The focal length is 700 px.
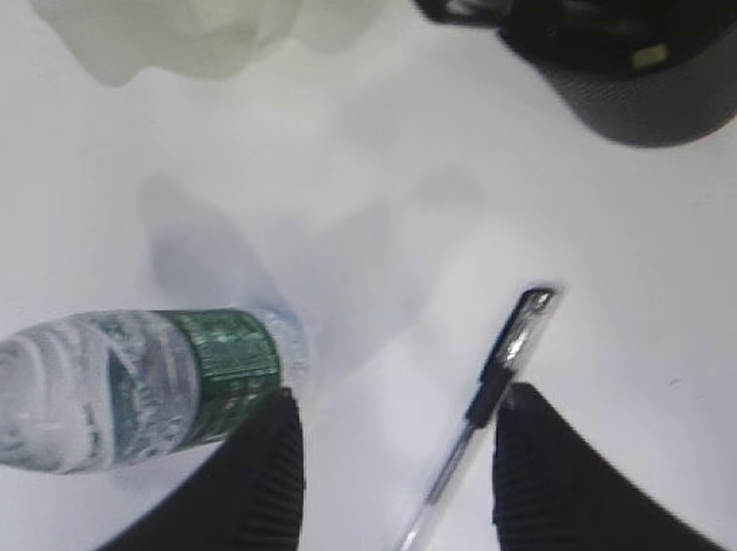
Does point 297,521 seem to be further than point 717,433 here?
No

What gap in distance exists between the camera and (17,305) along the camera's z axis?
45.8cm

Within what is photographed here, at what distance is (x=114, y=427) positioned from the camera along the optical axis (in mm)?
242

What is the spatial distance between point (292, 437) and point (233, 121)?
297 millimetres

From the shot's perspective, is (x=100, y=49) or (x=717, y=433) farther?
(x=100, y=49)

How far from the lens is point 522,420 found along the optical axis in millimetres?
101

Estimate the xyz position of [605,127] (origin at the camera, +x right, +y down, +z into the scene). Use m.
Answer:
(0.092, -0.058, 0.268)

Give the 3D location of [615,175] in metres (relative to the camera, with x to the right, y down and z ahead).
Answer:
(0.100, -0.041, 0.280)

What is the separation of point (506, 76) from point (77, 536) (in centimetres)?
35.9

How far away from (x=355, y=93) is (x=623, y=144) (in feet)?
0.43

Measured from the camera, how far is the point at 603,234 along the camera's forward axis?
0.924ft

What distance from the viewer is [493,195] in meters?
0.30

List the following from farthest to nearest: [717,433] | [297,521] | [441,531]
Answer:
1. [441,531]
2. [717,433]
3. [297,521]

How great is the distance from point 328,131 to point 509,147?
3.73 inches

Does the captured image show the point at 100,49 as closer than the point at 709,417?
No

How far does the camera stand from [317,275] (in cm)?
34.9

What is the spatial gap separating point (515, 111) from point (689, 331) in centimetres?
11.6

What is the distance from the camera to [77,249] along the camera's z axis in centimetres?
43.2

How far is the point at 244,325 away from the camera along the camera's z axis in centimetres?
31.5

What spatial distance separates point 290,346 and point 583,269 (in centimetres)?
13.9

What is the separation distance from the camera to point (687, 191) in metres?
0.27

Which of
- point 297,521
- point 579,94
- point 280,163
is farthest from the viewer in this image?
point 280,163

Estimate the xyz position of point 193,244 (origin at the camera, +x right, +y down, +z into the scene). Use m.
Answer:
(-0.096, -0.017, 0.389)
